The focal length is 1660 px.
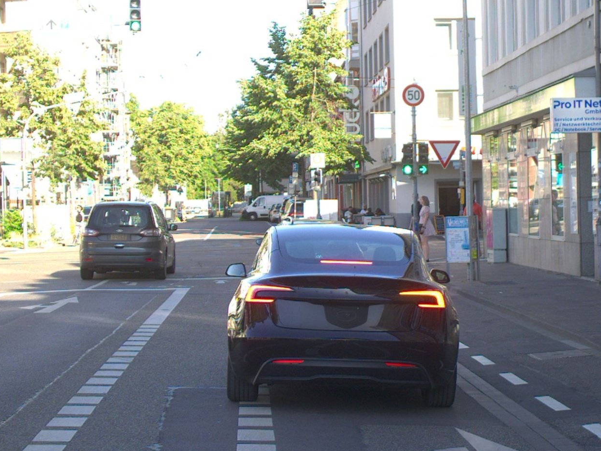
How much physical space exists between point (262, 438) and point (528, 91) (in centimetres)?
2787

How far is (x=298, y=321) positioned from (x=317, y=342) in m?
0.20

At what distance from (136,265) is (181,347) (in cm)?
1618

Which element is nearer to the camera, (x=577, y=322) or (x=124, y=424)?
(x=124, y=424)

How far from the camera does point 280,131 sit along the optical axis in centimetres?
7656

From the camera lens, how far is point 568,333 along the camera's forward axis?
2035 centimetres

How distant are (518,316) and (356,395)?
37.9 feet

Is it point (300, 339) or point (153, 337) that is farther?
point (153, 337)

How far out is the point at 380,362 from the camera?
40.1 ft

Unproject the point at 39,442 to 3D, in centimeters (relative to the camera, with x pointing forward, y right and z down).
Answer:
(1121, -176, 145)

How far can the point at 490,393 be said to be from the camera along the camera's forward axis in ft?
49.0

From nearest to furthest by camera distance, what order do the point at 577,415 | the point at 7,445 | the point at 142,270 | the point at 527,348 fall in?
the point at 7,445, the point at 577,415, the point at 527,348, the point at 142,270

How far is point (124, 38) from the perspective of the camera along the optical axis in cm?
3922

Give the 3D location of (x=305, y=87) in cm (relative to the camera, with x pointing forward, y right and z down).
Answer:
(7656, 24, -632)

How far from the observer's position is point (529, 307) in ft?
81.2

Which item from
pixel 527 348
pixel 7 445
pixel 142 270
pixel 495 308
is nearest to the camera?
pixel 7 445

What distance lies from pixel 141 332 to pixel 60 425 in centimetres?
942

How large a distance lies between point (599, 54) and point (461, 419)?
747 inches

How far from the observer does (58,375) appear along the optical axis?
15932 millimetres

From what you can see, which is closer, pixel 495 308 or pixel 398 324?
pixel 398 324

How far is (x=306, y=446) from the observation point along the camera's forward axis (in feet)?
37.1

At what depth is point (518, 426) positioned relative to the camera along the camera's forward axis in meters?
12.5

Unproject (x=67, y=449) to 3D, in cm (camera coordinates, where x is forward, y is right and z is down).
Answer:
(1087, -152, 145)
